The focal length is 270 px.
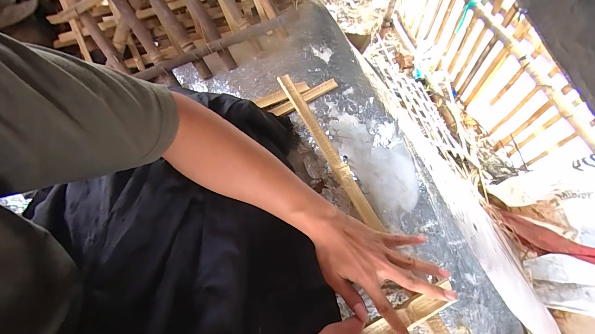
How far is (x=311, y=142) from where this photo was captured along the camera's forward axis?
0.591m

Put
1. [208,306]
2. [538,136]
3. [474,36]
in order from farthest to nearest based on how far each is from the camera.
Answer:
[474,36] → [538,136] → [208,306]

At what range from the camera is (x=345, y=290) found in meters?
0.352

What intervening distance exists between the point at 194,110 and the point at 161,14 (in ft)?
1.621

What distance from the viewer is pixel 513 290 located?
2.241 ft

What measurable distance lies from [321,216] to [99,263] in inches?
10.62

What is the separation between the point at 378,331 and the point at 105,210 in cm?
37.4

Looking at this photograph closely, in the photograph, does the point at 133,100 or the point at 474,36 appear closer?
the point at 133,100

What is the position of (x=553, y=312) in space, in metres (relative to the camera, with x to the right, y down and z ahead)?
(0.821, 0.466, 0.869)

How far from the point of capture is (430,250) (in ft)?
1.609

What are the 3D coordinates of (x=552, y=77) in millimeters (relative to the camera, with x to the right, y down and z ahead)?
(899, -314, 954)

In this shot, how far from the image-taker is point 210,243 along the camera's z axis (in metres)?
0.337

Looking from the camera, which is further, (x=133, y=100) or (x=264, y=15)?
(x=264, y=15)

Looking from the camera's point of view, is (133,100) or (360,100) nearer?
(133,100)

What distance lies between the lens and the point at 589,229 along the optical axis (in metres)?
0.715

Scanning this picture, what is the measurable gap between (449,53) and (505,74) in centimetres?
36.8

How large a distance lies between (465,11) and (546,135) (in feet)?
2.074

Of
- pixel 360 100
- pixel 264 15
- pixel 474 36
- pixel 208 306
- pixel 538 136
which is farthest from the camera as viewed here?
pixel 474 36

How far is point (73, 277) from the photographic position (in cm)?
29.4

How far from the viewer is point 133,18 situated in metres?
0.618

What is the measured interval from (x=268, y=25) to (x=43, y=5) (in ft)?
1.770

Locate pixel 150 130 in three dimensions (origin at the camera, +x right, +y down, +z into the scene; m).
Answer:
(-0.142, -0.035, 0.262)

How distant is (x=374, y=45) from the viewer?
5.619ft
